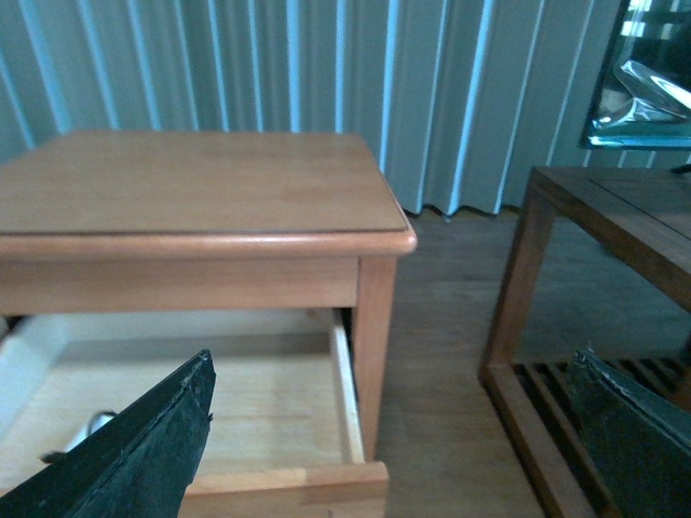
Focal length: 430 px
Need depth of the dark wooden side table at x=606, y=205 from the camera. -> About 55.3 centimeters
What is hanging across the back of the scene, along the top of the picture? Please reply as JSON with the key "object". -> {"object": "curtain"}
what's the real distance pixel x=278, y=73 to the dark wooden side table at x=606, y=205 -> About 100.6 centimeters
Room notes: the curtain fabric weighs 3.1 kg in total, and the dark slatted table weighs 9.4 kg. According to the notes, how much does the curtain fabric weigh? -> The curtain fabric weighs 3.1 kg.
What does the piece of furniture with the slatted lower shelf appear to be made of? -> It appears to be made of dark wood.
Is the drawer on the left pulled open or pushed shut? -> The drawer is pulled open.
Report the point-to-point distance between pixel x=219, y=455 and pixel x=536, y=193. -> About 56.6 centimeters
